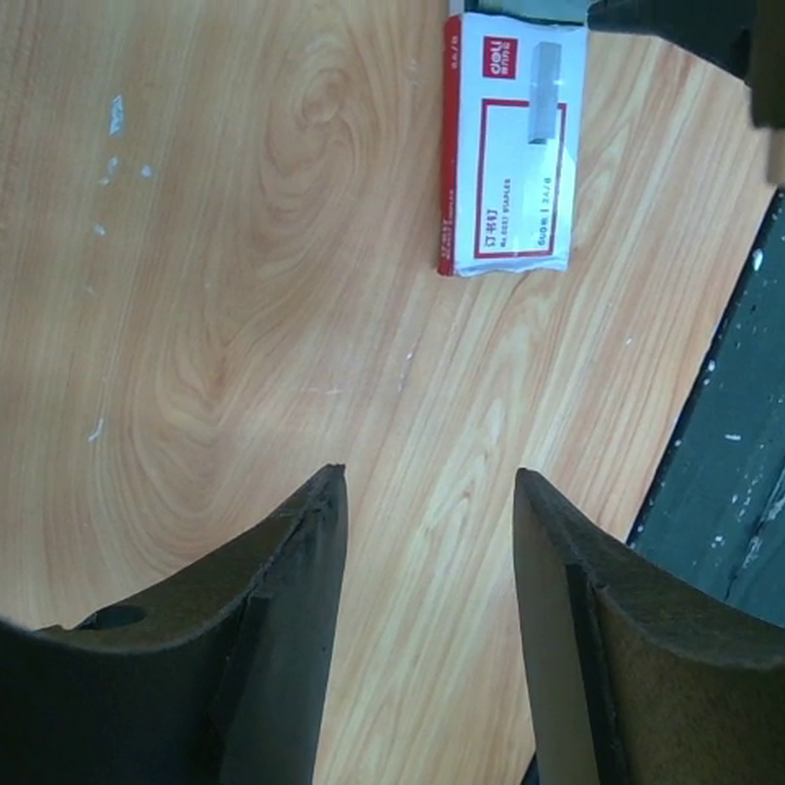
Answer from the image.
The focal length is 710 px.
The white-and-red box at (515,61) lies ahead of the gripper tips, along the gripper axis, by 0.107 m.
